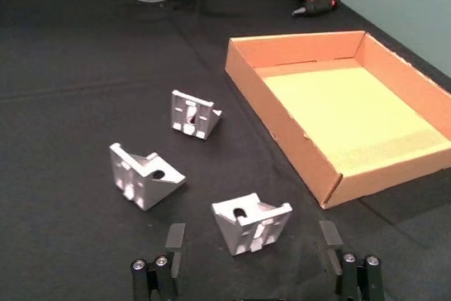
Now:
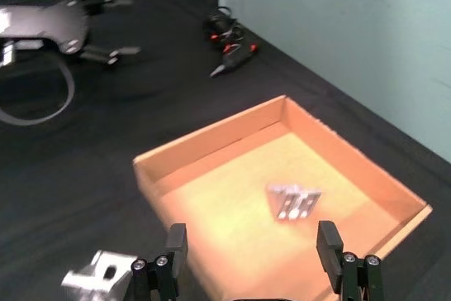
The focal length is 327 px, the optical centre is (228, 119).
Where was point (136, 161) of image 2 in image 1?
[232, 40]
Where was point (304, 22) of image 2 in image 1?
[375, 9]
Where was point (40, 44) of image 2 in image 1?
out of view
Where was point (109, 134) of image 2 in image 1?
[201, 33]
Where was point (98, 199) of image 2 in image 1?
[190, 70]
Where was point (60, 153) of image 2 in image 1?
[160, 35]
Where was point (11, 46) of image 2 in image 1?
out of view
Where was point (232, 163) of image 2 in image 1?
[308, 74]
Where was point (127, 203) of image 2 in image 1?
[215, 78]
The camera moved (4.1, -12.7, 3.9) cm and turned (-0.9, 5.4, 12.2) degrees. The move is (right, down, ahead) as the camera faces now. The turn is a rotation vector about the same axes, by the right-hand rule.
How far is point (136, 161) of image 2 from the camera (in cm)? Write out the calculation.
Match in image 1: (232, 40)
Lens distortion: small
Without the rotation = (232, 40) rotated by (0.9, -5.4, -12.2) degrees = (184, 38)
Parallax in y = 38 - 161 = -123 px
Pixels from centre = 38 - 119 = -81 px
Depth = (focal length * move down - pixels from centre * move ahead) / parallax = (327 * (-12.7) - (-81) * 3.9) / (-123) = (-4152.9 - (-315.9)) / (-123) = -3837 / (-123) = 31.2 cm
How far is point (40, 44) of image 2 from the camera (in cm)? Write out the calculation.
Match in image 1: out of view, so can't triangulate
Estimated depth ~ 33.9 cm
